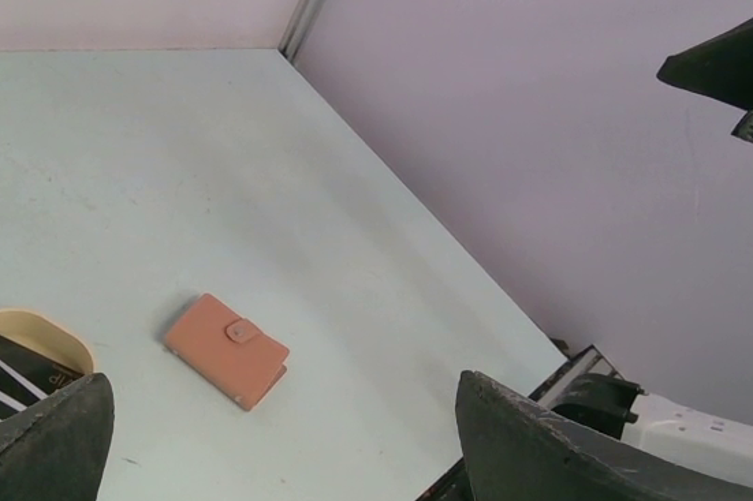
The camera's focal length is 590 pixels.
<question>How long is the card holder seen at (216, 339) please?
[A] 55 millimetres
[B] 77 millimetres
[C] 109 millimetres
[D] 152 millimetres</question>
<answer>C</answer>
<question>So which is further, the tan tray or the card holder seen at (216, 339)?
[A] the tan tray
[B] the card holder</question>
<answer>B</answer>
